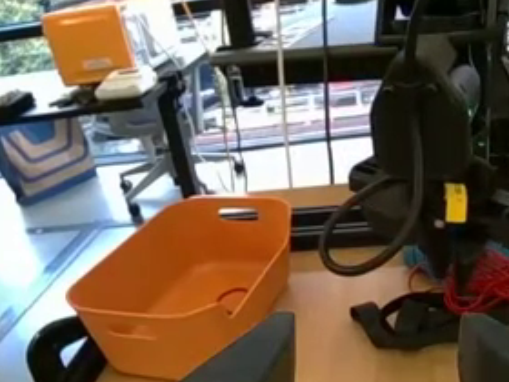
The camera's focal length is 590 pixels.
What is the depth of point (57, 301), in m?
2.367
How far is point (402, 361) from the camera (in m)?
0.467
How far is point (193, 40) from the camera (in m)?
2.440
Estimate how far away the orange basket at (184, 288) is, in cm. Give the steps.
Physical span ~ 21.9 cm
Edge pixels: (100, 347), (290, 209)
Span in pixels = sqrt((290 - 100)**2 + (347 - 209)**2) = 235 px
Depth = focal length * physical span / span in pixels = 590 * 21.9 / 235 = 55.0 cm
